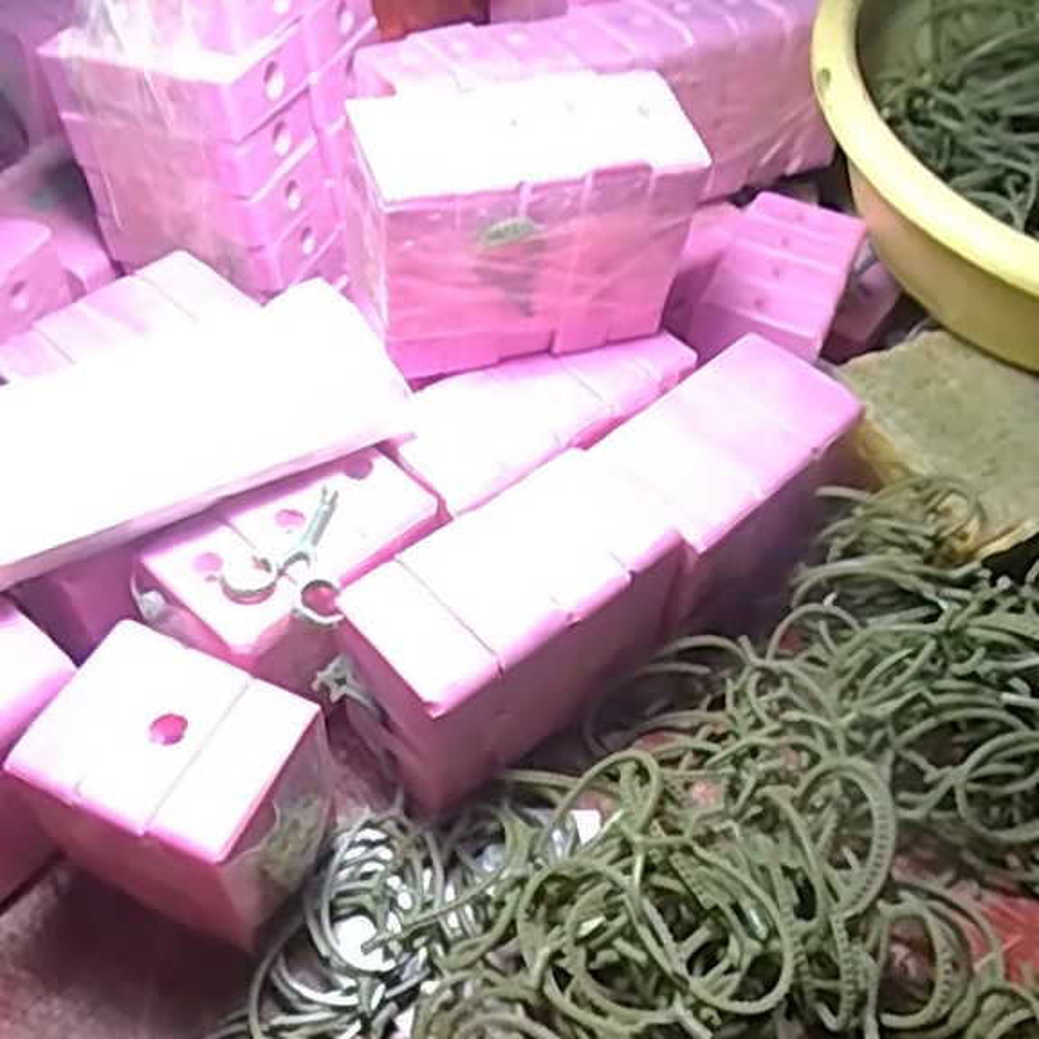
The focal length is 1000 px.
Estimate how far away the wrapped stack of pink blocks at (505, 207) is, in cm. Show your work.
Opposite edges: (343, 170), (710, 170)
Physical size ≈ 11.0 cm
Apparent size = 710 - 343 = 367 px
Depth = focal length * physical size / apparent size = 1000 * 11.0 / 367 = 30.0 cm
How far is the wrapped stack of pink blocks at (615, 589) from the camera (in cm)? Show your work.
Opposite edges: (353, 728), (847, 389)
Physical size ≈ 18.1 cm
Apparent size = sqrt((847 - 353)^2 + (728 - 389)^2) = 599 px
Depth = focal length * physical size / apparent size = 1000 * 18.1 / 599 = 30.2 cm
